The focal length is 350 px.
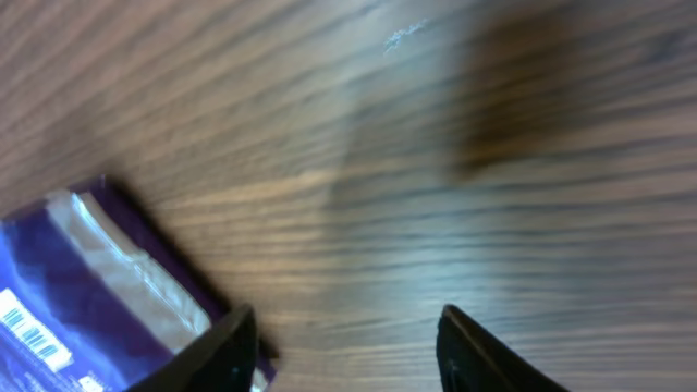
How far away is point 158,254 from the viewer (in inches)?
6.31

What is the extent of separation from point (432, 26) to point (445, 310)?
0.077m

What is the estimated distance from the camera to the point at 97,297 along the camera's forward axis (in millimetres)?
135

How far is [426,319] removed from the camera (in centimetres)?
14.7

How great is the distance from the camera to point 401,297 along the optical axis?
14.5cm

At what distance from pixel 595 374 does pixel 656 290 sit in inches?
1.74

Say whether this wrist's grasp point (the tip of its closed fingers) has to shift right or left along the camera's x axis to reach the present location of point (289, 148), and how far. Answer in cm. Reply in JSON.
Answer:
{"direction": "left", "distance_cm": 2.0}

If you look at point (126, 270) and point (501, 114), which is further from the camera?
point (126, 270)

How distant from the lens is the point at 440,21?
0.321 feet

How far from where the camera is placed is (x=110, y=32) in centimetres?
12.8

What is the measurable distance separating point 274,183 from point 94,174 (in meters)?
0.094

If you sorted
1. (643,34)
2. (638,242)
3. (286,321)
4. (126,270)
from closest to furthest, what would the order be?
(643,34) < (638,242) < (126,270) < (286,321)

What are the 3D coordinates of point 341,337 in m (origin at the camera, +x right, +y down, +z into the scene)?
(-0.002, 0.067, 0.166)

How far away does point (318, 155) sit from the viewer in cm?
12.7

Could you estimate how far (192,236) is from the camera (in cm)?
16.4

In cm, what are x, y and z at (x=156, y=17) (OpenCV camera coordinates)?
(-6.5, -6.1, 12.0)

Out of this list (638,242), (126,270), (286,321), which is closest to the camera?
(638,242)

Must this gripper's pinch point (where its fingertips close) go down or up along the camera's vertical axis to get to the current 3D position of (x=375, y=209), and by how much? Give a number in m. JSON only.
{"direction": "up", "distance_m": 0.029}

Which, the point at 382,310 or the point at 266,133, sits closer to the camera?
the point at 266,133

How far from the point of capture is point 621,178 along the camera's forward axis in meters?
0.103

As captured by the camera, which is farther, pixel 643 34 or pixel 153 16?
pixel 153 16

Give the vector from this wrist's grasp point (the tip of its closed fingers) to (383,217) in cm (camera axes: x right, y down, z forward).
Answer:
(1.4, -2.7, 3.6)

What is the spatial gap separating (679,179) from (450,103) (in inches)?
2.63

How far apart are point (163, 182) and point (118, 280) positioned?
44 millimetres

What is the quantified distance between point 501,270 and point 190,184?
0.128 m

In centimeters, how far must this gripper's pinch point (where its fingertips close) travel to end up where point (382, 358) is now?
8.4

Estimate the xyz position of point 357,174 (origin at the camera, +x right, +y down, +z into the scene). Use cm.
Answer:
(0.4, -0.7, 12.6)
